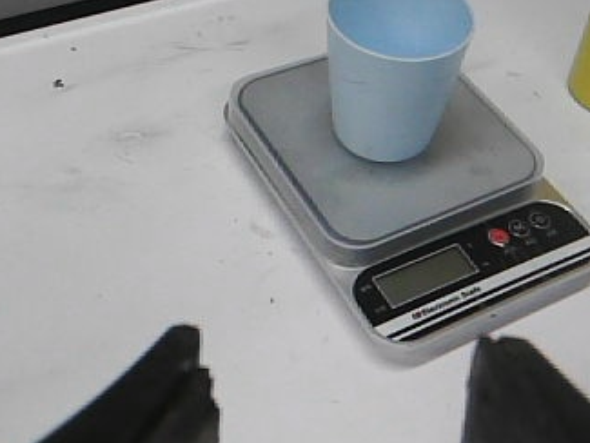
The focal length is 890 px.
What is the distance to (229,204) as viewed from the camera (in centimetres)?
51.2

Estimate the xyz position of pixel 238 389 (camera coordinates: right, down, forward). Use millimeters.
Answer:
(-27, 80, 432)

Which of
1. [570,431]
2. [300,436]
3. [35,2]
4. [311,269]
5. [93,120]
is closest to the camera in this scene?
[570,431]

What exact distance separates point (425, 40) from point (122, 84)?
21.0cm

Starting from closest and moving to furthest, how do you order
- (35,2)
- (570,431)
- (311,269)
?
1. (570,431)
2. (311,269)
3. (35,2)

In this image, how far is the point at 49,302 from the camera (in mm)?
463

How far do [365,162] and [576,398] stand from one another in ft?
1.28

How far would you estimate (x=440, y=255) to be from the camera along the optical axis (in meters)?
0.46

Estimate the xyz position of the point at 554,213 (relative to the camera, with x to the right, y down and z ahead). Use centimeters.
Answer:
(14.4, -0.4, 48.7)

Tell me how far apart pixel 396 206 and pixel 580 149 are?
16.1cm

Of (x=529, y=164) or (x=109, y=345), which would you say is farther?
(x=529, y=164)

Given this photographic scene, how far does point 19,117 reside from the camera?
1.815 feet

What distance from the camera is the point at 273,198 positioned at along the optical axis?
1.689 ft

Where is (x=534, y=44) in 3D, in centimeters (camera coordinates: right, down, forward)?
(17.2, -12.7, 62.8)

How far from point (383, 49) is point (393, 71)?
0.06 m

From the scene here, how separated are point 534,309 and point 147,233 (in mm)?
213

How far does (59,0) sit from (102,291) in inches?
9.61

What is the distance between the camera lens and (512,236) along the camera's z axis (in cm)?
47.4

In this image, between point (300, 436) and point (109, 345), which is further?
point (109, 345)

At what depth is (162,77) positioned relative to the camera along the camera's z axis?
1.913ft

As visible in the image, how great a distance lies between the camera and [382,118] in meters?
0.45

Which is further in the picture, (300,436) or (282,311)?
(282,311)

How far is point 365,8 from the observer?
46.4cm
